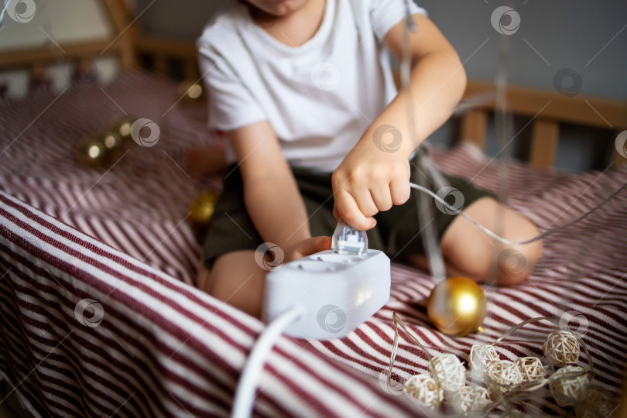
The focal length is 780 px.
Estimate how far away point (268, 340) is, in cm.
58.6
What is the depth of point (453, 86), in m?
0.795
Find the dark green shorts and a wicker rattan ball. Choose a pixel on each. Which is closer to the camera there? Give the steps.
Dark green shorts: pixel (323, 219), depth ≈ 96.2 cm
Wicker rattan ball: pixel (569, 385), depth ≈ 64.5 cm
Depths: 64.5 < 96.2
Closer to the camera: wicker rattan ball
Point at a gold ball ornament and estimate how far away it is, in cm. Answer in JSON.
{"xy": [457, 306], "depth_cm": 78.1}
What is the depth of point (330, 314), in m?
0.644
